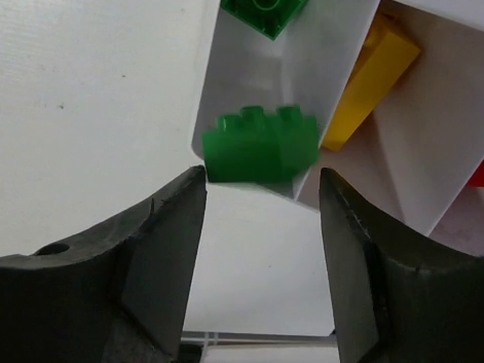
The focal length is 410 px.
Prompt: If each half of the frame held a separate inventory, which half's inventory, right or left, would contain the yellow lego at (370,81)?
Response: Right

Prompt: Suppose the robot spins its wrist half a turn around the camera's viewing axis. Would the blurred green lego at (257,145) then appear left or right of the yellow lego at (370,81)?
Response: Right

